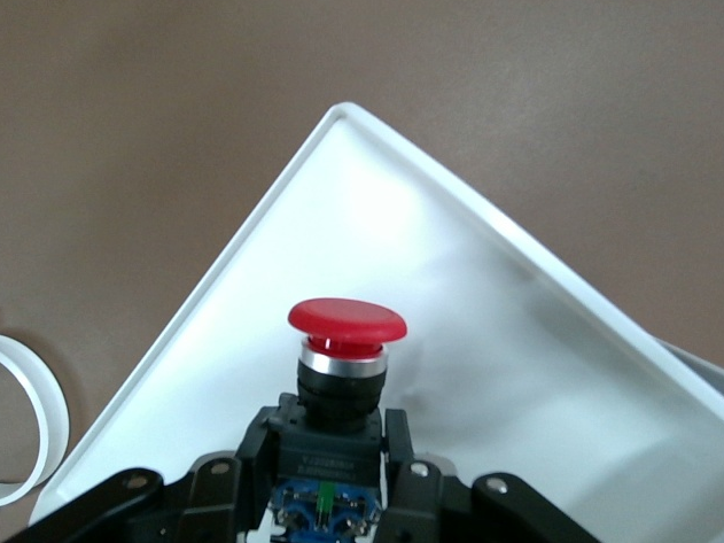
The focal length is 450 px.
Prompt: How far from the camera would you say the spot at pixel x=259, y=297 is?
[A] 8.2 in [B] 17.1 in [C] 4.0 in
Response: [A]

Prompt: What's the depth to the spot at pixel x=508, y=431?
[A] 8.1 in [B] 2.9 in [C] 4.8 in
Response: [A]

Prompt: Compare the depth of the spot at pixel x=100, y=123 and the spot at pixel x=394, y=175. Which is farther?
[A] the spot at pixel x=100, y=123 [B] the spot at pixel x=394, y=175
Response: [A]

Prompt: Range to the spot at pixel x=399, y=230?
[A] 14.2 in [B] 7.6 in
Response: [B]

